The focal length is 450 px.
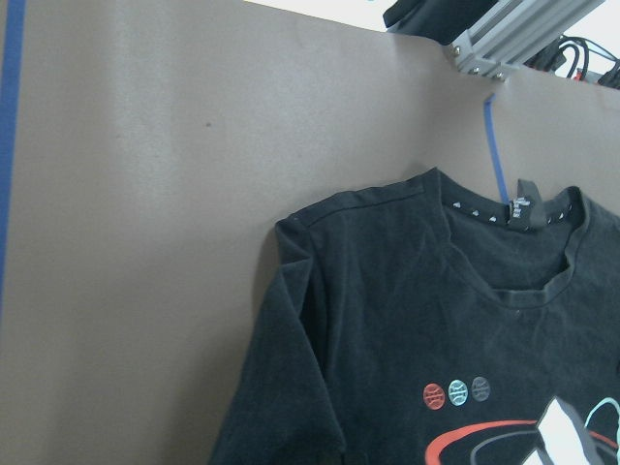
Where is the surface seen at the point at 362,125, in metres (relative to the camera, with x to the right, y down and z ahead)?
(0.044, -0.092, 0.378)

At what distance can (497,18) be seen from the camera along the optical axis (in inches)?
15.66

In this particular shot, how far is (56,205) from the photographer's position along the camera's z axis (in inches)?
10.36

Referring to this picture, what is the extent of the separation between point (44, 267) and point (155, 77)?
0.148 m

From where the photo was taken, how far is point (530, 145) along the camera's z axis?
1.521ft

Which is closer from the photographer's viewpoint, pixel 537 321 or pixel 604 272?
pixel 537 321

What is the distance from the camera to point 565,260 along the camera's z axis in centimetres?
43.0

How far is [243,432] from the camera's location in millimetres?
251

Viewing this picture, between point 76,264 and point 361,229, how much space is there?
0.637 ft

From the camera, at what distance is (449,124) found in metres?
0.422

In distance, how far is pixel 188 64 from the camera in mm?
326

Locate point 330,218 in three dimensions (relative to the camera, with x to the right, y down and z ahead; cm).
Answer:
(1.5, -1.2, 32.5)

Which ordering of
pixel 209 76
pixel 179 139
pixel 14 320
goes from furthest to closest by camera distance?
pixel 209 76 > pixel 179 139 > pixel 14 320

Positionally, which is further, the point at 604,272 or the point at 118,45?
the point at 604,272

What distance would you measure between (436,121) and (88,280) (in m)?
0.318

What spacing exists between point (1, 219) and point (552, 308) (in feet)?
1.395

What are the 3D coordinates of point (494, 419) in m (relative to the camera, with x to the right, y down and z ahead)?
(0.141, 0.142, 0.345)

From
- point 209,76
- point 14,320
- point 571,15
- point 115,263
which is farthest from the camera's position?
point 571,15

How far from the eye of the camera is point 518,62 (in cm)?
44.2

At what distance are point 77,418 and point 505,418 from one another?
0.301 meters

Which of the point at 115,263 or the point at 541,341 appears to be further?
the point at 541,341

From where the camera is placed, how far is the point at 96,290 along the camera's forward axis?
25.9cm

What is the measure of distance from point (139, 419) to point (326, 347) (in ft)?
0.395
